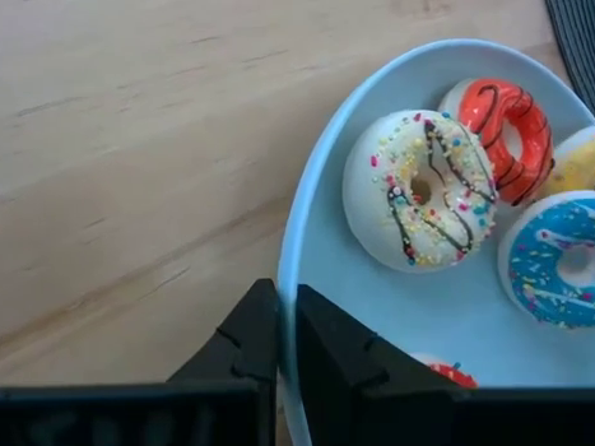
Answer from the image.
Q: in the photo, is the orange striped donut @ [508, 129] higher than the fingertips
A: Yes
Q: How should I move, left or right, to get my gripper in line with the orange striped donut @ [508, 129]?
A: Right
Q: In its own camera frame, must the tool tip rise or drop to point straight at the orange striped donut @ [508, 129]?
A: Up
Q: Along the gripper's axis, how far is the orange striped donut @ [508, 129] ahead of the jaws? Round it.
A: 4 cm
